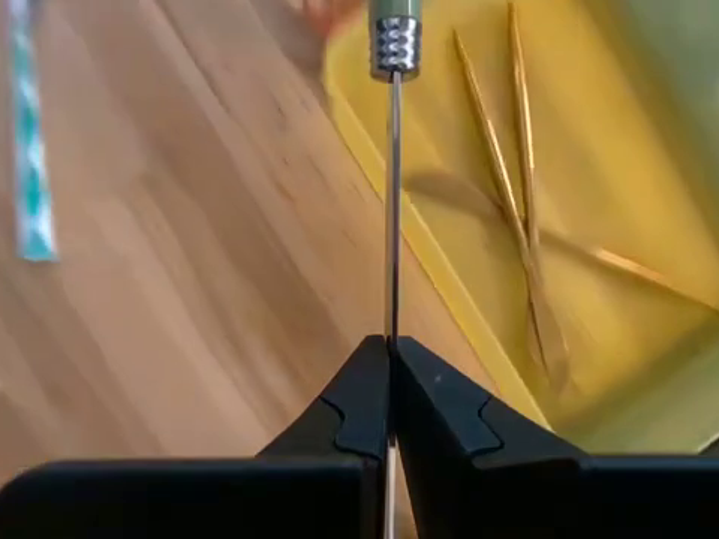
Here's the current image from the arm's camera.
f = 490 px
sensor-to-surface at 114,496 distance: 0.034 meters
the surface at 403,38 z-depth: 0.102 meters
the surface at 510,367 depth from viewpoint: 0.274 meters
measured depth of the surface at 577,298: 0.292 meters
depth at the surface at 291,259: 0.267 meters
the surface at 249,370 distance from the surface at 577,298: 0.196 meters
